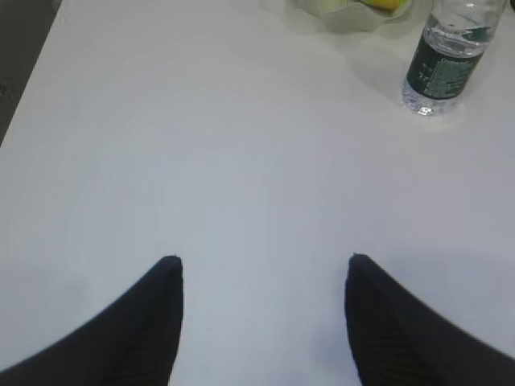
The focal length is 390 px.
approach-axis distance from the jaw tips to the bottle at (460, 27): 10.6 inches
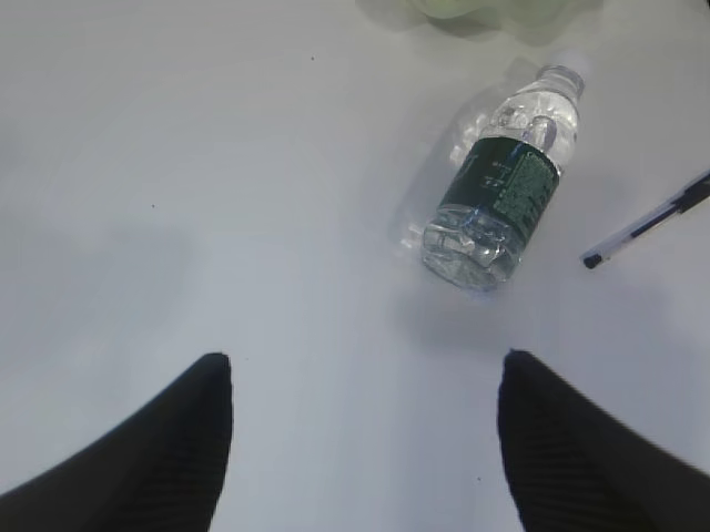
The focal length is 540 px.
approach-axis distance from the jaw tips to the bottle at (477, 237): 7.7 inches
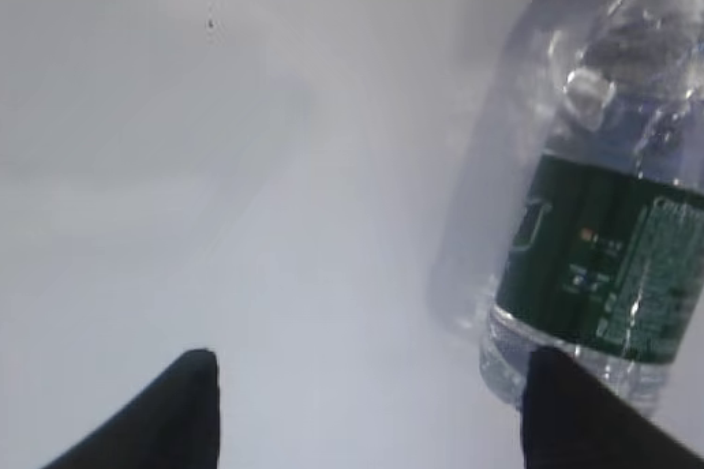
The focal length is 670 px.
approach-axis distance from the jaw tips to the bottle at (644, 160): 3.4 inches
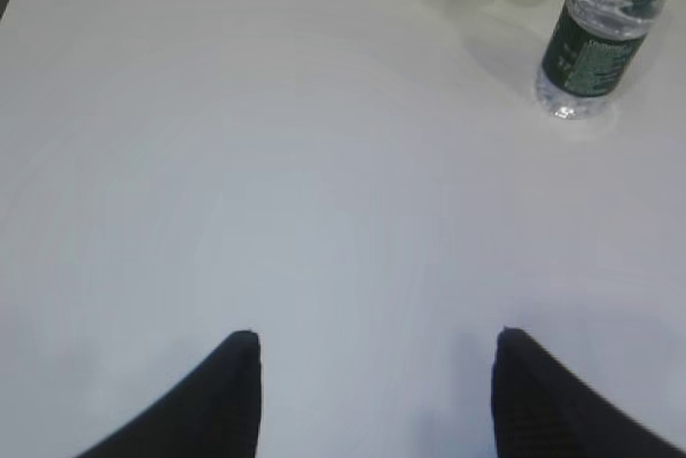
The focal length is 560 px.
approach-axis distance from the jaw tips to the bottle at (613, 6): 11.1 inches
